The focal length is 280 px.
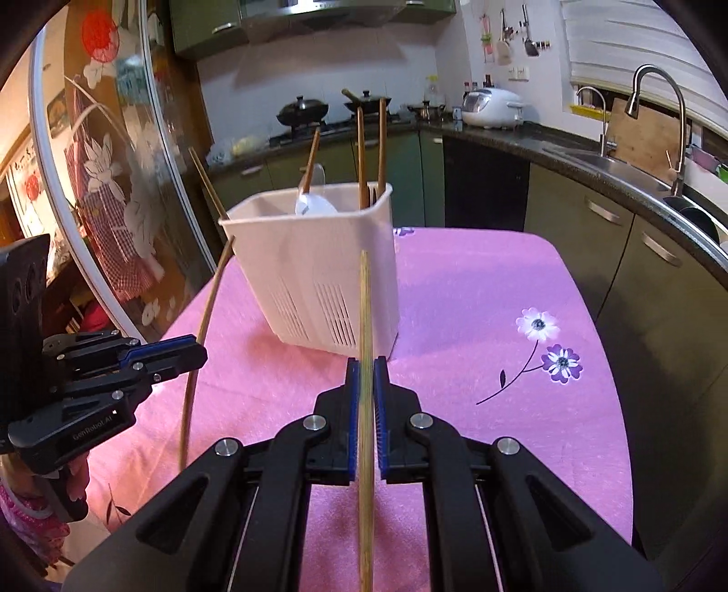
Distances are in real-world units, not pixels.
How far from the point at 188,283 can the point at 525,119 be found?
194.8 centimetres

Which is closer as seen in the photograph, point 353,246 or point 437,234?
point 353,246

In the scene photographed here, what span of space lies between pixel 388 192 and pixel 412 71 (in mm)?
2165

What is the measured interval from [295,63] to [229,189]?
3.482 feet

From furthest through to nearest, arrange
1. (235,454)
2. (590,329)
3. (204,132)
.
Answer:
(204,132) → (590,329) → (235,454)

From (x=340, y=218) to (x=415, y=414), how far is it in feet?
0.425

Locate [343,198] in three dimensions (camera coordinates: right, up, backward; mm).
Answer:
(-16, 87, -229)

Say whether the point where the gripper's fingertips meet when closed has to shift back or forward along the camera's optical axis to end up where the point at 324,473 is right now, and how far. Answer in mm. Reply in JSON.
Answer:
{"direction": "back", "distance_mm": 64}

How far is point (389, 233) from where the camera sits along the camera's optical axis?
0.680 feet

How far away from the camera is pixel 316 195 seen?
227 mm

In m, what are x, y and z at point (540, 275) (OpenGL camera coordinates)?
(0.252, 0.036, -0.336)

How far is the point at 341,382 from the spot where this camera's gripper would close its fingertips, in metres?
0.142

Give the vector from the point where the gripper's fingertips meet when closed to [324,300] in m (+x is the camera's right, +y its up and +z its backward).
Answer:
(-0.032, 0.037, -0.105)

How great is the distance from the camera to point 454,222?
1.389 m

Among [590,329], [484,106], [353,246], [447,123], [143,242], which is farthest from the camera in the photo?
[447,123]

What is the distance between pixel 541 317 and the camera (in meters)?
0.279

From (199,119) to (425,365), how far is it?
80.60 inches

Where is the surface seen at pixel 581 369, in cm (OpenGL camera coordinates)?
(22.6, -7.0, -21.6)

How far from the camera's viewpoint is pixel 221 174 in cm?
128.8

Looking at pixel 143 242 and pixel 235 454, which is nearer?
pixel 235 454

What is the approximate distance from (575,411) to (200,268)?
149.8cm

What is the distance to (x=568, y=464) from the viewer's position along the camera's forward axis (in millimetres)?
154

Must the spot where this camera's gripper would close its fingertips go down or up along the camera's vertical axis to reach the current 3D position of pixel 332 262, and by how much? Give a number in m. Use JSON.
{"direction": "up", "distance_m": 0.064}

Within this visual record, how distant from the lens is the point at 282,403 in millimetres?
252

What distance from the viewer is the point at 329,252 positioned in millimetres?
196

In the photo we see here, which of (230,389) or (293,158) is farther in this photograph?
(293,158)

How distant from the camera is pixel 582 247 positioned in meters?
0.598
